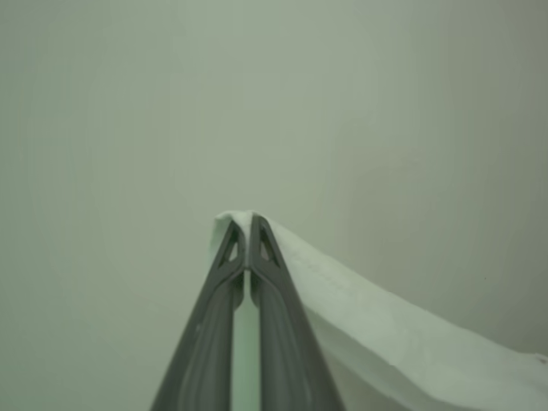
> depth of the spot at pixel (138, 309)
around 16.3 in
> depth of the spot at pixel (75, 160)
around 15.2 in
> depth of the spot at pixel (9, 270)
around 14.0 in
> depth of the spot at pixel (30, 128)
around 14.3 in
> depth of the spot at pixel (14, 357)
around 14.1 in
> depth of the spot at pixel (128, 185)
around 16.2 in
